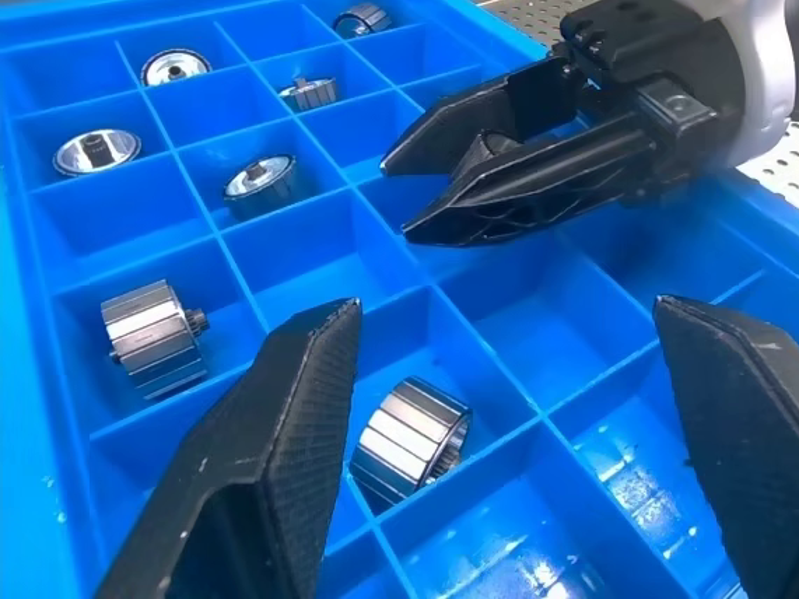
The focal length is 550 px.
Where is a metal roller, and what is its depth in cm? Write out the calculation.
Position in the image: (412, 438)
Opposite edges: (382, 497), (442, 391)
Size in the image = √((442 − 382)² + (497 − 391)²) = 122 px
True size ≈ 3.7 cm
Distance = focal length × true size ÷ size in the image = 550 × 3.7 ÷ 122 = 16.7 cm
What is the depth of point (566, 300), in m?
0.220
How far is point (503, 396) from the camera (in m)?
0.178
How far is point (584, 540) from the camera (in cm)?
16.7
